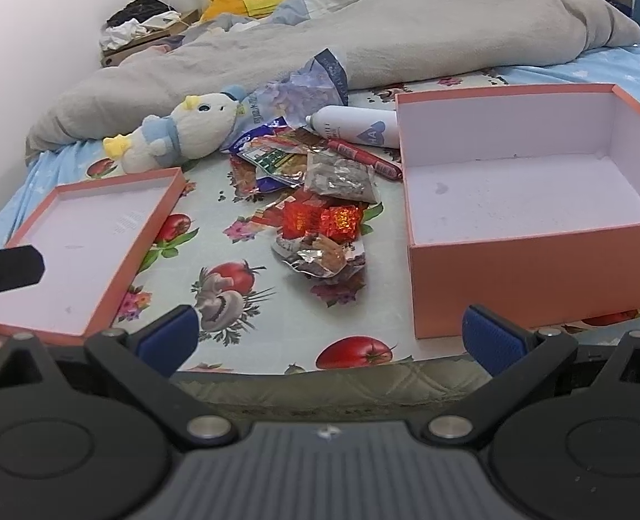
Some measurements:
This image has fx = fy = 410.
camera range to the surface at (58, 193) (millimetres): 705
distance from camera to the surface at (512, 147) (millimetres): 538
the surface at (594, 295) depth from viewpoint (millimetres): 312
dist the surface at (617, 318) to the surface at (512, 147) (millimetres): 311
the surface at (617, 318) camera range (millimetres): 323
the surface at (464, 423) distance to camera (millimetres): 60
deeper of the surface at (285, 371) and the surface at (68, 70): surface at (68, 70)
